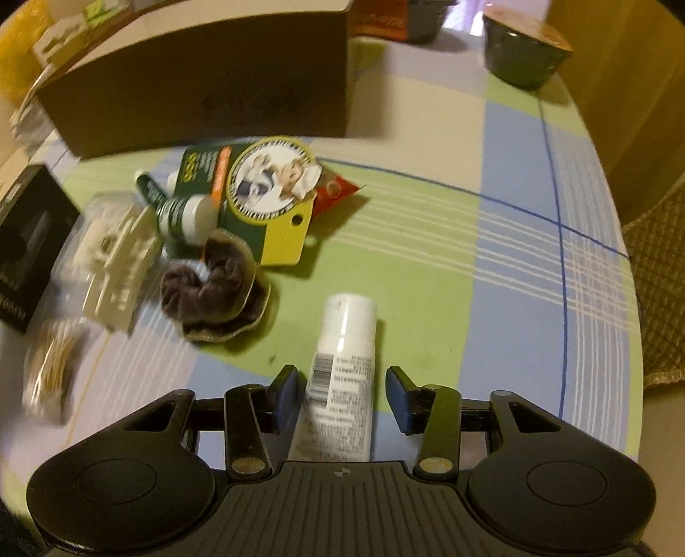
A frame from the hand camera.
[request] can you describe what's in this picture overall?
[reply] a table with a green, blue and white checked cloth is seen from above a black two-fingered gripper. there's a pile of small stuff on the left, including a dark scrunchie, a green and yellow packet and some small containers, with a brown box behind it. a white bottle with a printed label is near the gripper, and there are dark containers at the back.
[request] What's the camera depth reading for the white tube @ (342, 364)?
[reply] About 12.5 centimeters.
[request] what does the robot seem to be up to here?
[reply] looks like it's about to pick up or has just let go of a white bottle
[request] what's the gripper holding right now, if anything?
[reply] nothing clearly, its fingers are open around a white bottle
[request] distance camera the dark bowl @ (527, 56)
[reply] About 25.0 centimeters.
